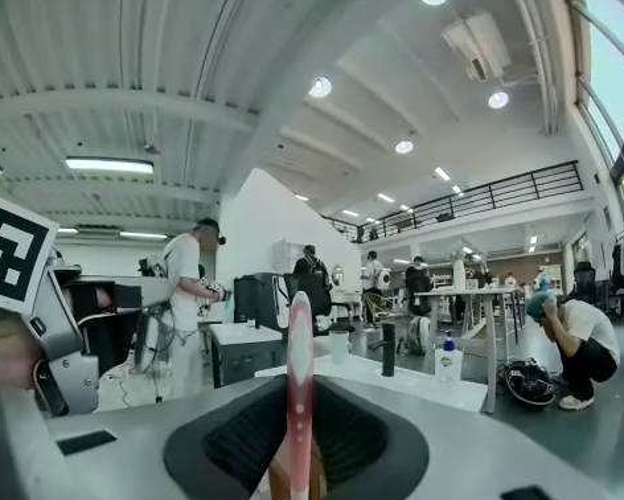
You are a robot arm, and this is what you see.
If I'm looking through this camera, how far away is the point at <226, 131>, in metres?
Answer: 2.061 m.
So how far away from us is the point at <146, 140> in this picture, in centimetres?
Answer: 185.7 cm.
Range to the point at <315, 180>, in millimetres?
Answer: 8577 mm.
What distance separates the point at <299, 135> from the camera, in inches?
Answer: 240.8 in.
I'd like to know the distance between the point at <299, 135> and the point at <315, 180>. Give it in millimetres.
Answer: 2608 mm.
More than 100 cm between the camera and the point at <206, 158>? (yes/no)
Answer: Yes.
